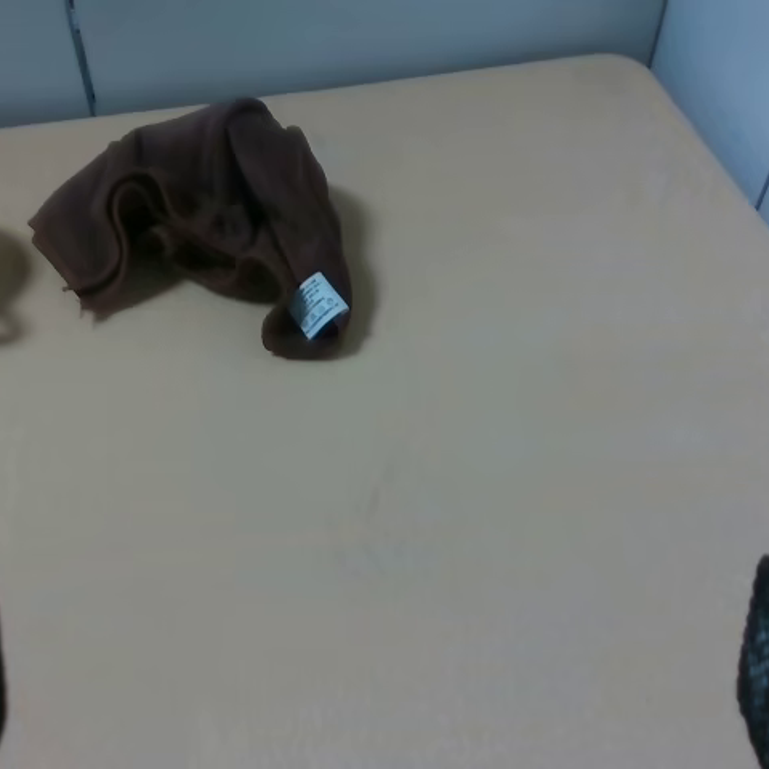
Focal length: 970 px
Is the cloth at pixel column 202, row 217 less than 10 inches from where the fingers end? True or false?
false

